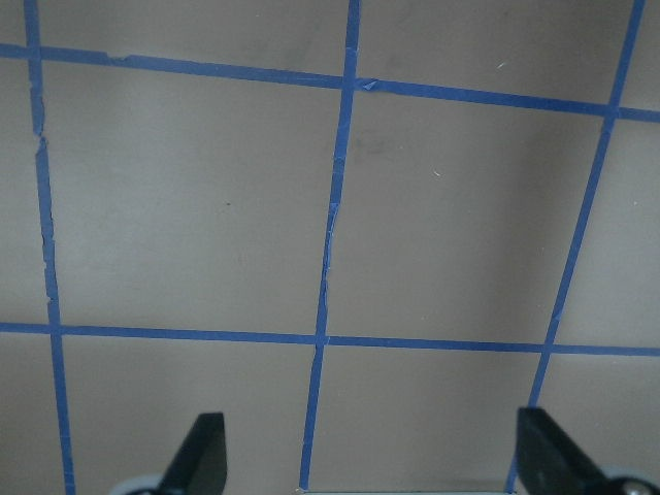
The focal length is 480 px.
Q: How far is the spot at (408, 24) from me, looking through this camera, in millimetres?
A: Somewhere near 381 mm.
Q: Looking at this photo, what's the depth of the spot at (249, 241), in millimetres?
A: That's 426 mm.
Q: Is the spot at (256, 43) further back in the scene than the spot at (461, 290)? Yes or no?
A: No
